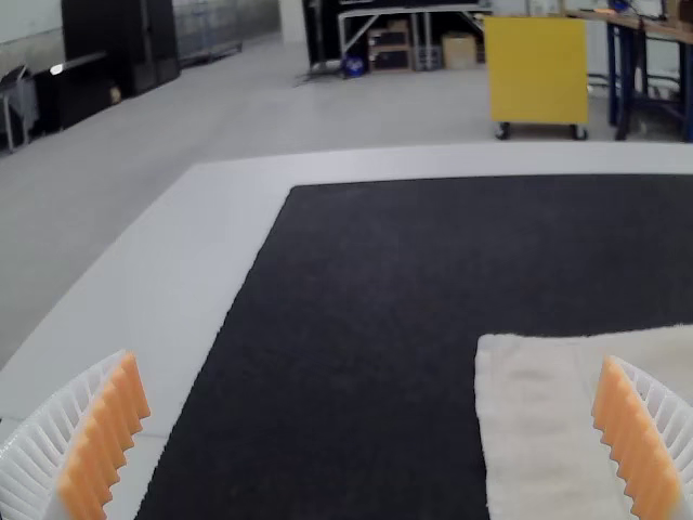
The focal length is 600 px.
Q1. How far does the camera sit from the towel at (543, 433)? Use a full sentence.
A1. Seen from the camera, the towel at (543, 433) lies at a depth of 1.2 feet.

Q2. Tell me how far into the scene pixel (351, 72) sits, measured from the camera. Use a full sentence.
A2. The range from the camera to pixel (351, 72) is 22.2 feet.

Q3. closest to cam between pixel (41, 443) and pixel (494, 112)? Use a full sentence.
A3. Looking at pixel (41, 443) and pixel (494, 112), what sits nearer the lens is pixel (41, 443).

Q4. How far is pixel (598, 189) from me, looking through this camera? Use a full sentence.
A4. Relative to the camera, pixel (598, 189) sits at a depth of 2.6 feet.

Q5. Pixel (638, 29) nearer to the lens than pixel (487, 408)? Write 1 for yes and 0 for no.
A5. 0

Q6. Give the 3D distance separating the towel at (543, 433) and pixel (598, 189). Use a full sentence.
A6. The distance from the towel at (543, 433) to pixel (598, 189) is 1.7 feet.

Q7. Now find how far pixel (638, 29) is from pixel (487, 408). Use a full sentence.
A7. The distance from pixel (487, 408) to pixel (638, 29) is 12.8 feet.

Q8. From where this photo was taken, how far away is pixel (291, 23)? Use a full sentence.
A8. The camera's distance to pixel (291, 23) comes out to 28.2 feet.

